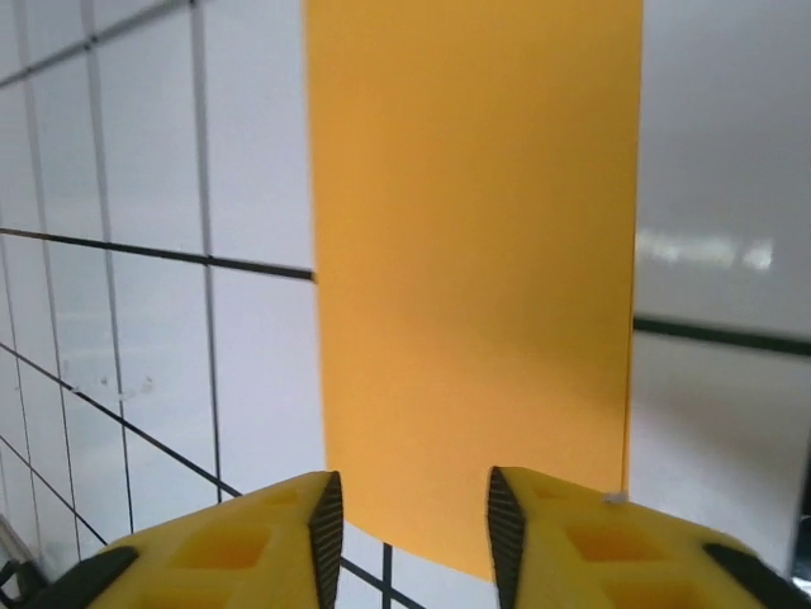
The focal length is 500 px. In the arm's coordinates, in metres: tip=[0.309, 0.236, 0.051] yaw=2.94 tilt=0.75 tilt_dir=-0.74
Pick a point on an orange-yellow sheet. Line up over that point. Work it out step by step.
Orange-yellow sheet: pixel (474, 121)
Spot straight below the gripper: (521, 431)
Offset right in the image ≈ -0.011 m
Offset up in the image ≈ 0.076 m
Image right, in the arm's axes = (cos(yaw), sin(yaw)) = (cos(2.94), sin(2.94)) = (-0.980, 0.200)
Image up, in the arm's axes = (-sin(yaw), cos(yaw)) = (-0.200, -0.980)
Move = offset right × image right + offset up × image up = -0.011 × (-0.980, 0.200) + 0.076 × (-0.200, -0.980) = (-0.004, -0.077) m
Goal = tip + move = (0.309, 0.236) + (-0.004, -0.077) = (0.305, 0.159) m
Length of the move = √((-0.004)² + (-0.077)²) = 0.077 m
Lined up before moving (within 0.02 m)? 0.077 ≥ 0.02, so no
